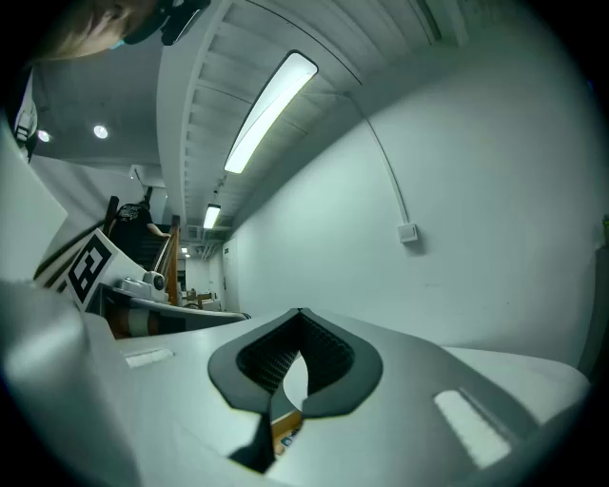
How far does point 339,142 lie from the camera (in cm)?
95.9

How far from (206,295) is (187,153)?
17.029 ft

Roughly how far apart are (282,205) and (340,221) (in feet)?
2.61

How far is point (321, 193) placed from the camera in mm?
1096

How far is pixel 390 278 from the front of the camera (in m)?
0.68

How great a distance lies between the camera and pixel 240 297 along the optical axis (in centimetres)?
261.5

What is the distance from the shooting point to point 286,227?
1442mm

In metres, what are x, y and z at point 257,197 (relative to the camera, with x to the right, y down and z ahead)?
(-0.706, -0.677, 2.107)

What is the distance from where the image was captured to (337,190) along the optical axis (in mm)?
976

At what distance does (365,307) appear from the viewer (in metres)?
0.77

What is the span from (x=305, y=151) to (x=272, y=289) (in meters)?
1.53

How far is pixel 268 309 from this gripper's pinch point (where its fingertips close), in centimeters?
182.3

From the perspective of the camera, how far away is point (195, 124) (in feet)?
3.12

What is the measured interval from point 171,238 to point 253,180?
5.993ft

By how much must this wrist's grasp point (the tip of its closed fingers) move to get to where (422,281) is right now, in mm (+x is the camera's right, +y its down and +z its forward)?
(570, 136, 451)

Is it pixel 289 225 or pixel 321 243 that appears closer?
pixel 321 243

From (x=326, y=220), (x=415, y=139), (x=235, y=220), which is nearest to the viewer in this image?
(x=415, y=139)

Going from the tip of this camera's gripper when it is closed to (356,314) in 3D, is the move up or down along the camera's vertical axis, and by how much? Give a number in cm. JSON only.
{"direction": "down", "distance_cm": 40.3}

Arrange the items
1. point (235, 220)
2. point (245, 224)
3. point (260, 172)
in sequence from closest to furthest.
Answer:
1. point (260, 172)
2. point (245, 224)
3. point (235, 220)

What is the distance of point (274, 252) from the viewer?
1607mm

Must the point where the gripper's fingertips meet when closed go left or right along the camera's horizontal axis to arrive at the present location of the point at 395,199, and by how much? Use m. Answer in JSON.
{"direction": "right", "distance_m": 0.494}

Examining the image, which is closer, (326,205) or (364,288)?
(364,288)

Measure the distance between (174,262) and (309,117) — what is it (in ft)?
9.90

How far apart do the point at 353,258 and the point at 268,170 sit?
5.440 ft

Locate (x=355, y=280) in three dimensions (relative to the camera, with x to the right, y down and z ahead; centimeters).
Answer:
(32.0, 23.9, 84.1)

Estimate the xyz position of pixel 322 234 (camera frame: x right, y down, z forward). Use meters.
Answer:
(0.141, -0.052, 1.074)

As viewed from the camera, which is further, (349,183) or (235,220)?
(235,220)
